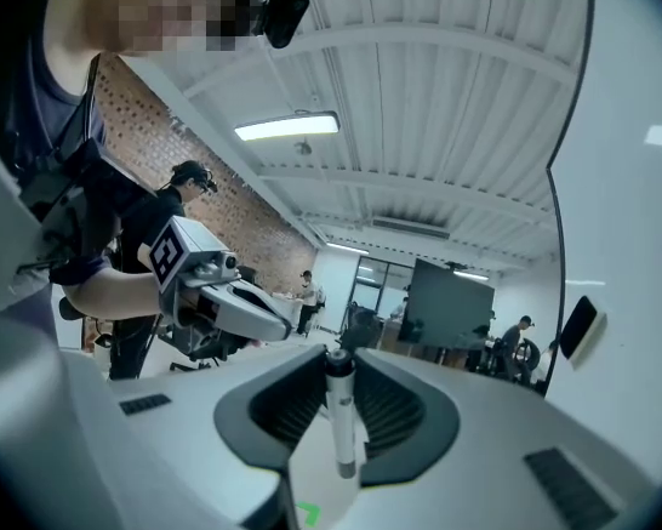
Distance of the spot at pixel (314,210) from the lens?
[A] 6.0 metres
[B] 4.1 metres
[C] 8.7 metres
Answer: [B] 4.1 metres
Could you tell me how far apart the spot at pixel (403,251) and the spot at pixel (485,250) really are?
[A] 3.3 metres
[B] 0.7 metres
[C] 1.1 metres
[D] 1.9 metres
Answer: [D] 1.9 metres
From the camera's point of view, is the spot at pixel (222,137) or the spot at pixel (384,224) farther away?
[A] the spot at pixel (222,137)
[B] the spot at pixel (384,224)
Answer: [B] the spot at pixel (384,224)
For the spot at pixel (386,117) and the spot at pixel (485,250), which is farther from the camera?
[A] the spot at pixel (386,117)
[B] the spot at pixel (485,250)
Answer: [B] the spot at pixel (485,250)
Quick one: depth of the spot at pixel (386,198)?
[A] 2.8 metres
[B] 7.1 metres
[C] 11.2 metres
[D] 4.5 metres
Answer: [A] 2.8 metres
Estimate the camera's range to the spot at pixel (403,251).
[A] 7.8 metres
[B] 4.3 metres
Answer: [B] 4.3 metres
